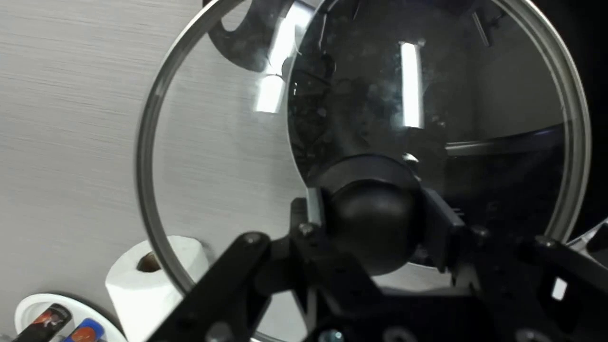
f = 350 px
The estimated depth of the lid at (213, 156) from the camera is 41 cm.
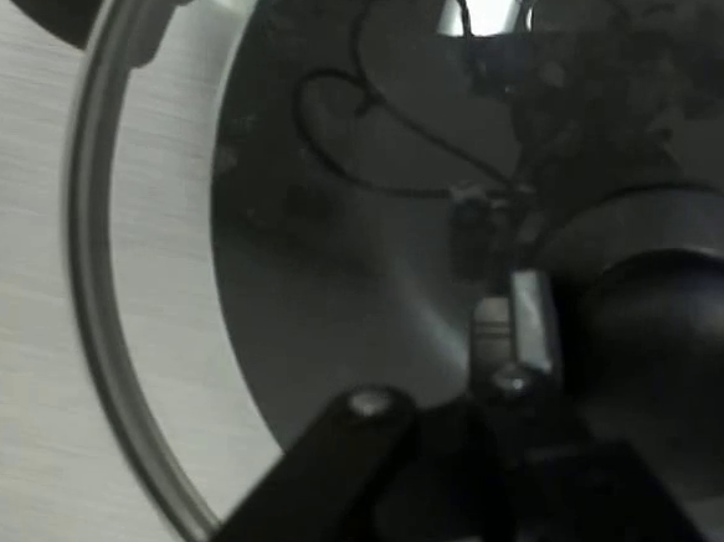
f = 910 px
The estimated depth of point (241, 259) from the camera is 21 cm.
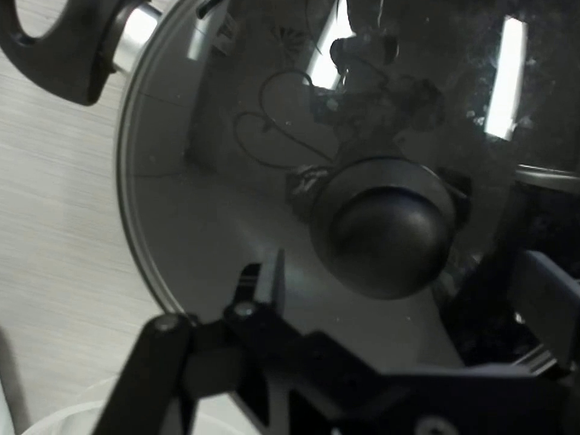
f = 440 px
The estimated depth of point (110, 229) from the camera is 35 cm.
